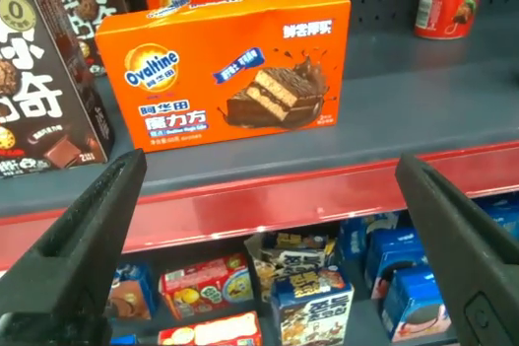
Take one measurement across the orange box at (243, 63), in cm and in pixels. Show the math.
Physical span ≈ 17.3 cm
Edge pixels: (112, 83), (344, 49)
Apparent span = √((344 - 112)² + (83 - 49)²) = 234 px
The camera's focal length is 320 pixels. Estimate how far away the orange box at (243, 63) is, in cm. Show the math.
Distance = focal length × physical span / apparent span = 320 × 17.3 / 234 = 23.7 cm
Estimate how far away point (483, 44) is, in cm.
41.1
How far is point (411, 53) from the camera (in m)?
0.402
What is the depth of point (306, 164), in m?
0.253
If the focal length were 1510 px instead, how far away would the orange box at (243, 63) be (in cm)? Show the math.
Distance = focal length × physical span / apparent span = 1510 × 17.3 / 234 = 111.6 cm
